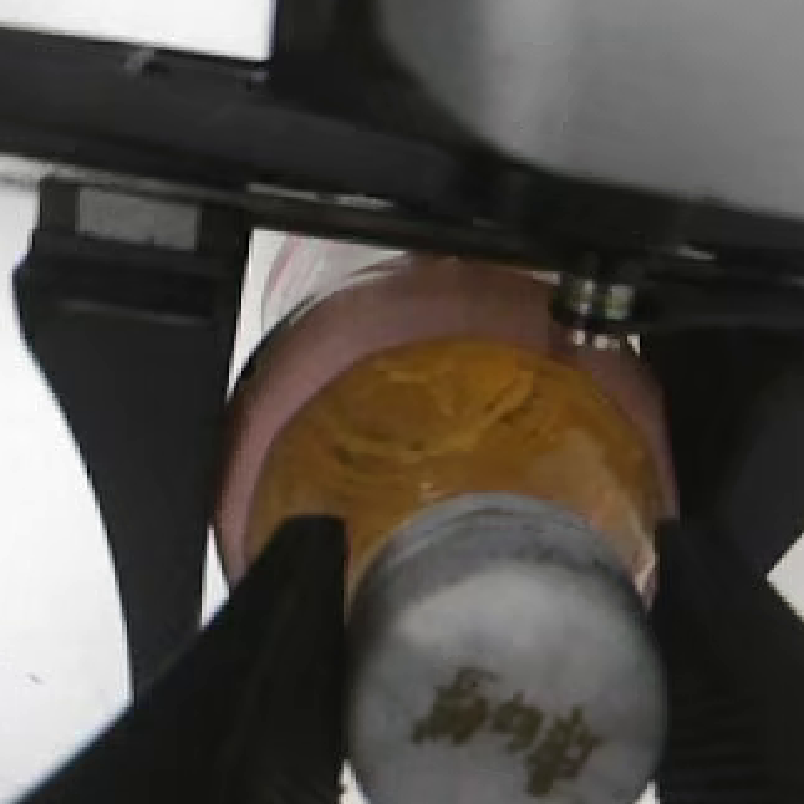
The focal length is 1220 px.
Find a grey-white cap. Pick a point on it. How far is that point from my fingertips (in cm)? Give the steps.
Where the fingertips would meet: at (507, 621), depth ~ 12.1 cm
Grey-white cap: at (504, 670), depth ~ 10.1 cm
Ahead = object depth - fingertip depth = 10.1 - 12.1 = -2.0 cm
Right of the fingertips ~ 0.0 cm
Down from the fingertips ~ 0.0 cm
Distance = sqrt(ahead**2 + right**2 + down**2) = sqrt((-2.0)**2 + 0.0**2 + 0.0**2) = 2.0 cm
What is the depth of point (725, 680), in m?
0.092
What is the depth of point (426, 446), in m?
0.134
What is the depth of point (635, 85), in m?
0.065
